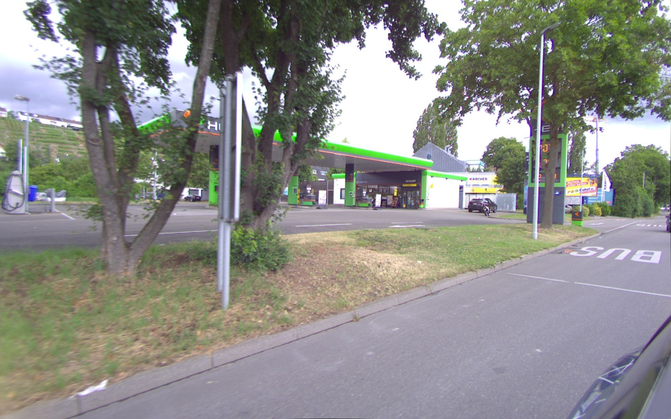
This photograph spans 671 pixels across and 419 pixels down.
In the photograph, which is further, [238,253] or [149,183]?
[238,253]

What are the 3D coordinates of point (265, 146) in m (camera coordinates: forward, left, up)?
(6.64, 1.26, 1.08)

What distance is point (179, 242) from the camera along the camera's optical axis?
23.1 feet

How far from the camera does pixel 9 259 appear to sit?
4968mm

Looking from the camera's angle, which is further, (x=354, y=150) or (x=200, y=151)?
(x=354, y=150)

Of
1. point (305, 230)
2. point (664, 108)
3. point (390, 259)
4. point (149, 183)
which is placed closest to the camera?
point (149, 183)

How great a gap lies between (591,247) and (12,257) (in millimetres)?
16513

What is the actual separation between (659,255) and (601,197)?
58.1m

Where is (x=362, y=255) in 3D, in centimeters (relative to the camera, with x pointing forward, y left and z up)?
(746, -67, -103)

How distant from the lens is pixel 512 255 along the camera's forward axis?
9353 mm

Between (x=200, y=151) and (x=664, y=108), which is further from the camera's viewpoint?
(x=664, y=108)

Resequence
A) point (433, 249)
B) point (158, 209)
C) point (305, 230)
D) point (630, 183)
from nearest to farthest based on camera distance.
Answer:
point (158, 209) < point (433, 249) < point (305, 230) < point (630, 183)

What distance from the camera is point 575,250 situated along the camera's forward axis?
39.8ft

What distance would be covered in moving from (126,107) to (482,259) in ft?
25.7

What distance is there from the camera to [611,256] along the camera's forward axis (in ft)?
34.6

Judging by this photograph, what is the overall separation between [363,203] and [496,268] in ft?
87.8

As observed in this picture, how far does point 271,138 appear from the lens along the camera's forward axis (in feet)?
21.9

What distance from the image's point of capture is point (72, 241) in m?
5.70

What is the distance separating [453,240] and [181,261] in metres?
8.24

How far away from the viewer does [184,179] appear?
183 inches

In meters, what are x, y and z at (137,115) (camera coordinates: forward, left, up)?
(4.97, 2.77, 1.24)

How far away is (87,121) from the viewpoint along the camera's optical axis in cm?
415

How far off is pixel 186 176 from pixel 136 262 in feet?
5.23
